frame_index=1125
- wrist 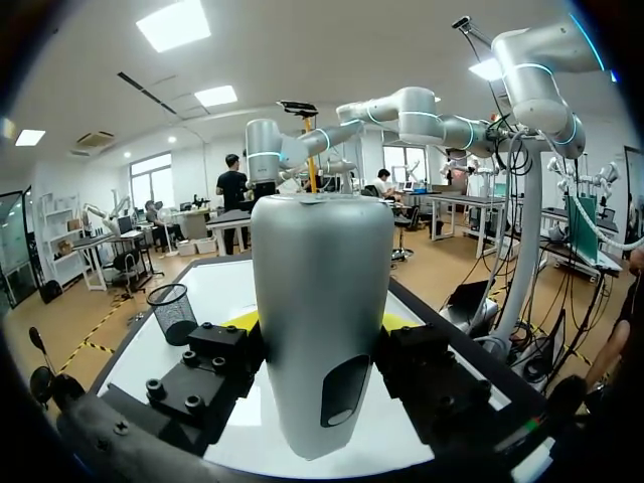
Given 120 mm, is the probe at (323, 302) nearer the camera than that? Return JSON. {"answer": true}
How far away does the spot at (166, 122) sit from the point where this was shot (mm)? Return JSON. {"answer_mm": 2761}
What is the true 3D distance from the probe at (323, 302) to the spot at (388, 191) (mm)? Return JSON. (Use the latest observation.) {"answer_mm": 4096}
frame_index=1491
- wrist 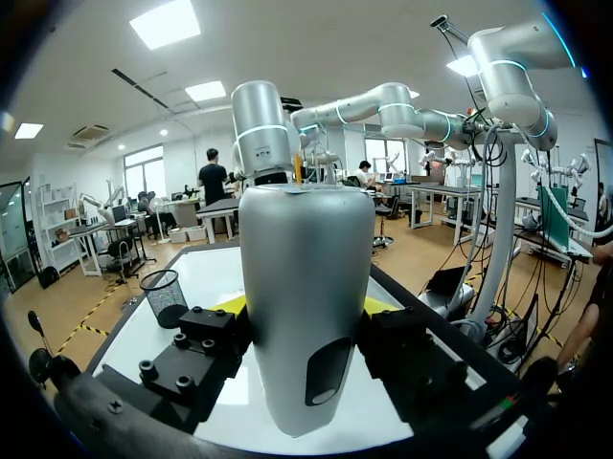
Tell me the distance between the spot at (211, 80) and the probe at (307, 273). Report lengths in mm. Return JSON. {"answer_mm": 3384}
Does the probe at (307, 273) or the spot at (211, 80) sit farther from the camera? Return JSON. {"answer": "spot at (211, 80)"}
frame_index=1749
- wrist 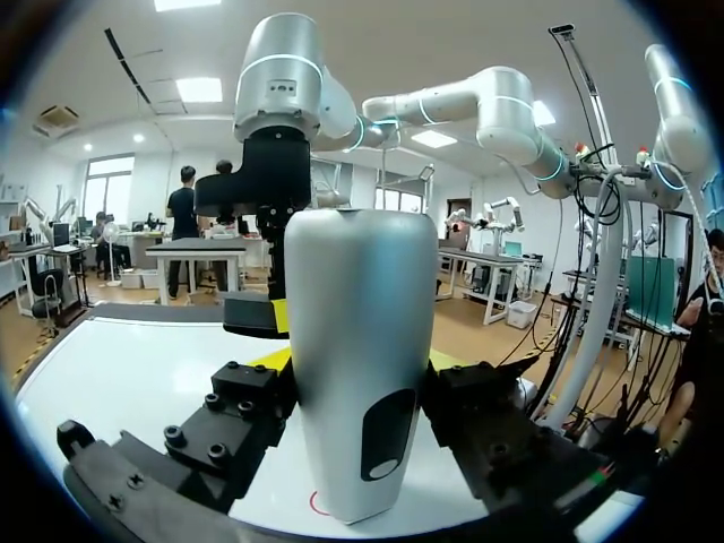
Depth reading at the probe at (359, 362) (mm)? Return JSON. {"answer_mm": 72}
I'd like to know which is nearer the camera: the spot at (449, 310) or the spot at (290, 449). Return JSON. {"answer": "spot at (290, 449)"}
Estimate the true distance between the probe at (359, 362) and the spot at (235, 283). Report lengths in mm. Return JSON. {"answer_mm": 1604}
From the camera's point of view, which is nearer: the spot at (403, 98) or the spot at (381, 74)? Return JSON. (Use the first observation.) {"answer": "spot at (403, 98)"}
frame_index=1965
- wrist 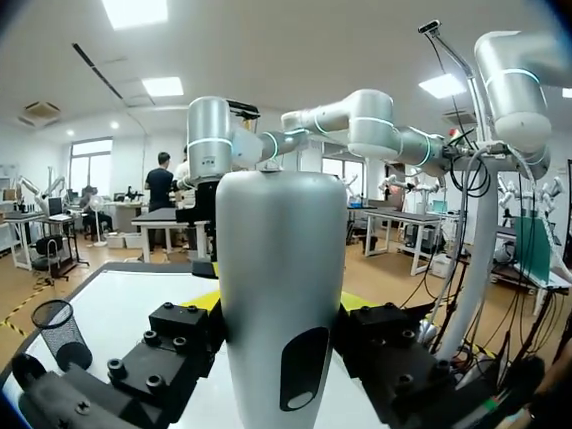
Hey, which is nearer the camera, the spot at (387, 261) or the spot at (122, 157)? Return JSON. {"answer": "spot at (387, 261)"}
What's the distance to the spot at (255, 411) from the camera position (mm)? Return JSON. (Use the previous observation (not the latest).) {"answer_mm": 62}
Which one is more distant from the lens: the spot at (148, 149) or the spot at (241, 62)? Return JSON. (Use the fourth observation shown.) {"answer": "spot at (148, 149)"}
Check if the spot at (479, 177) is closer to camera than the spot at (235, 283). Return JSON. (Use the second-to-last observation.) {"answer": false}
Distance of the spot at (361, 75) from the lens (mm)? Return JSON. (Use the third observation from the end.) {"answer_mm": 2563}
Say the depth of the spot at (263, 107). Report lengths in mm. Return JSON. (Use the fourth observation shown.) {"answer_mm": 3689}
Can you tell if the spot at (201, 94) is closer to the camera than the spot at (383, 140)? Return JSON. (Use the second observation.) {"answer": true}
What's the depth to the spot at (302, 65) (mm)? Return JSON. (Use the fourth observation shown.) {"answer_mm": 2237}
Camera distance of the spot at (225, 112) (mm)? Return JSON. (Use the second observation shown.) {"answer_mm": 3544}
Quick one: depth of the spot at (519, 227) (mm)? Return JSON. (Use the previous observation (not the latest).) {"answer_mm": 2802}
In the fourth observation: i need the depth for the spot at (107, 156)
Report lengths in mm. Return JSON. {"answer_mm": 3952}
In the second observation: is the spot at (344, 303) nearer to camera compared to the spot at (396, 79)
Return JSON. {"answer": true}
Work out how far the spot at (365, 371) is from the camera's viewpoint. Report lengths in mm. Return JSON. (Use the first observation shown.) {"answer_mm": 83}
